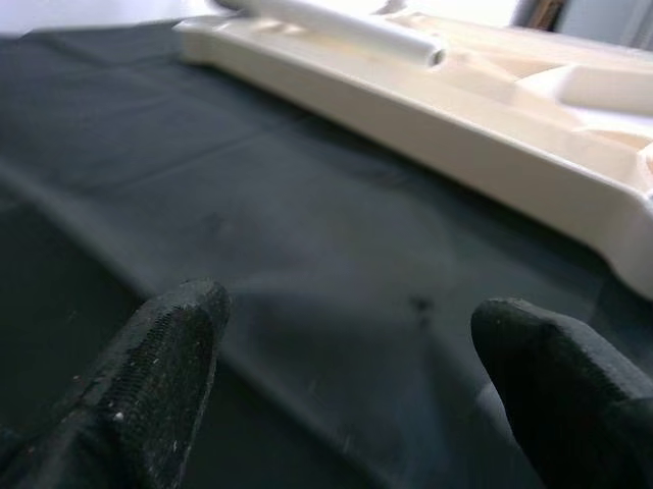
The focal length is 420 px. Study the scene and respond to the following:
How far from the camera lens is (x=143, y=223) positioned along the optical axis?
0.205 metres

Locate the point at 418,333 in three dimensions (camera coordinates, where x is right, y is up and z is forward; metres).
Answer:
(0.034, -0.035, 0.159)

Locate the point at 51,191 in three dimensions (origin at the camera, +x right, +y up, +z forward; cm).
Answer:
(-15.0, 2.8, 22.3)

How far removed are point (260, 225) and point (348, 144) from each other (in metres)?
0.114

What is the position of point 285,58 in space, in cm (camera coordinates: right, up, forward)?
(-3.6, 15.0, 33.7)

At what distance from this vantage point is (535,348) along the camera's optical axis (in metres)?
0.078

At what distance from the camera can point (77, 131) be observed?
0.280m

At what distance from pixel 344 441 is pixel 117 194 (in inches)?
7.05

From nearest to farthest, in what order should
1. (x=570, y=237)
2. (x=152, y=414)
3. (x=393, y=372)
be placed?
1. (x=152, y=414)
2. (x=393, y=372)
3. (x=570, y=237)

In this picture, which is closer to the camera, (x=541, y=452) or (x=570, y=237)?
(x=541, y=452)

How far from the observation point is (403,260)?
196 millimetres

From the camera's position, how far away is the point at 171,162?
0.844ft

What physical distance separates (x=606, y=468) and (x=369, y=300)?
11.4 cm

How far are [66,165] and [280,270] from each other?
0.157 m

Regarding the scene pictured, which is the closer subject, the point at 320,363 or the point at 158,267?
the point at 320,363

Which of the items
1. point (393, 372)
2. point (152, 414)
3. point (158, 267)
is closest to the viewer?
point (152, 414)

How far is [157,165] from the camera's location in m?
0.253

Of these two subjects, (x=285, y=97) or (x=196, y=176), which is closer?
(x=196, y=176)

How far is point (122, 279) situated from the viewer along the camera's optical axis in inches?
6.86

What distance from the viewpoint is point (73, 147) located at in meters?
0.263

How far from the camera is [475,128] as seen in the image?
23.8cm

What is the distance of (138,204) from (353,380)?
15.1 centimetres

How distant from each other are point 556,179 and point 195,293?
0.200 metres
